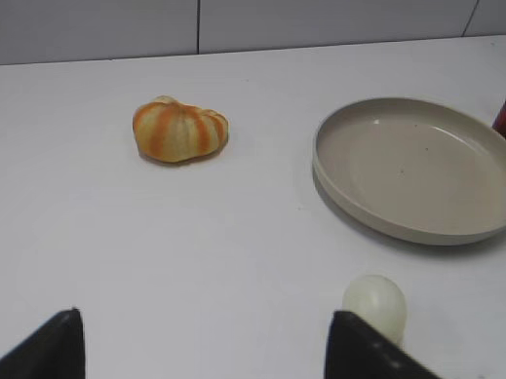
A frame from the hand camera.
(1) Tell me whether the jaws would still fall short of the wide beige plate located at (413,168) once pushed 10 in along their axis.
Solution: Yes
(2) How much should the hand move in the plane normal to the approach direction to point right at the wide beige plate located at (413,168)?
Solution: Right 8.5 in, then down 2.1 in
